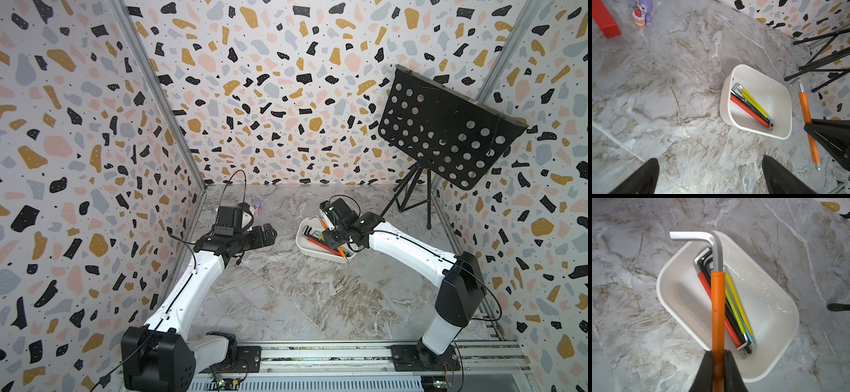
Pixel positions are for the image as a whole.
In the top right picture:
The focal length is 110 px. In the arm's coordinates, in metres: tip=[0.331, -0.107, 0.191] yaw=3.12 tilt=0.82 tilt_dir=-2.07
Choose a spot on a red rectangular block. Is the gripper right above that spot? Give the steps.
Red rectangular block: at (602, 18)
Going straight down, the gripper lands at: (677, 142)
Offset right in the image ≈ -0.156 m
Offset up in the image ≈ 0.218 m
Image right, in the arm's axes = (cos(yaw), sin(yaw)) = (cos(3.12), sin(3.12)) = (-1.000, 0.022)
Image up, in the arm's axes = (-sin(yaw), cos(yaw)) = (-0.022, -1.000)
Move = offset right × image right + offset up × image up = -0.156 × (-1.000, 0.022) + 0.218 × (-0.022, -1.000) = (0.151, -0.221) m
Goal = tip + move = (0.331, -0.107) + (0.151, -0.221) = (0.482, -0.328) m
Distance to move = √(0.151² + (-0.221)²) = 0.268 m
Lined up (within 0.02 m)? 0.268 ≥ 0.02, so no
